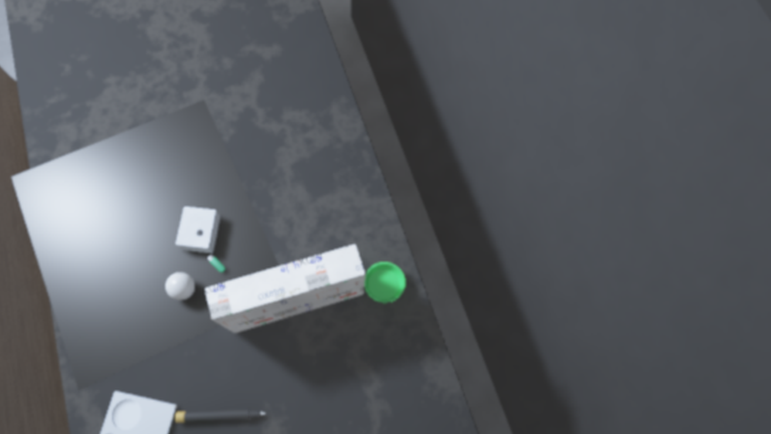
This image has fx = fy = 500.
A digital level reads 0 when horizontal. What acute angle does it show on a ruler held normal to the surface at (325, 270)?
90 degrees.

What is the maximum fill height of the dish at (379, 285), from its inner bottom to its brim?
0.015m.

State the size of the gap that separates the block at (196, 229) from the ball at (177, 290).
0.041m.

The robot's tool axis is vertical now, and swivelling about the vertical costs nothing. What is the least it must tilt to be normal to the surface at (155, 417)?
0 degrees.

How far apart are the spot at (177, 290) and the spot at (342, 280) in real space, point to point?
0.252m.

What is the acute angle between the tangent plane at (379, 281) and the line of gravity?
89 degrees.

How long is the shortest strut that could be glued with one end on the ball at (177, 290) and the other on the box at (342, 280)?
0.053m.

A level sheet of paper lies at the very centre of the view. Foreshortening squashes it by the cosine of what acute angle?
21 degrees.

